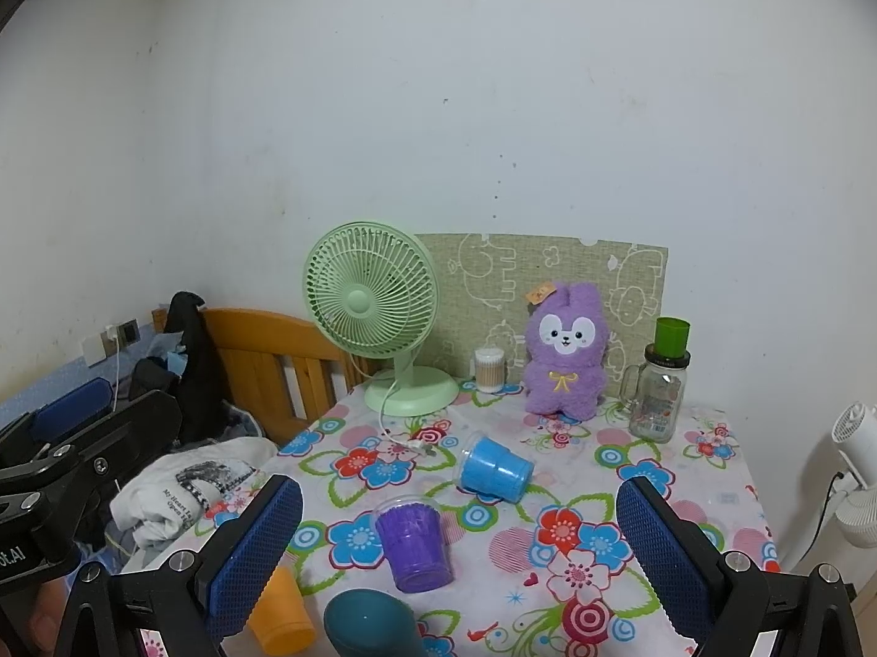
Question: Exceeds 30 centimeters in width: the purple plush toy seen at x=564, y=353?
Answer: No

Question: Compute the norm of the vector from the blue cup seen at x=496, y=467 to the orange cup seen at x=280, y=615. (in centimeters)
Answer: 28.1 centimeters

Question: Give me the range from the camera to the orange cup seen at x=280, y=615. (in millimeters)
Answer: 240 millimeters

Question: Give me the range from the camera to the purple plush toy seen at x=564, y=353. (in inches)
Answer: 22.8 inches

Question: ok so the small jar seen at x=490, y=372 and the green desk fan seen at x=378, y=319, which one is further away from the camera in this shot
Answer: The small jar

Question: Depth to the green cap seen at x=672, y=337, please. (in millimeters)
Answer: 471 millimeters

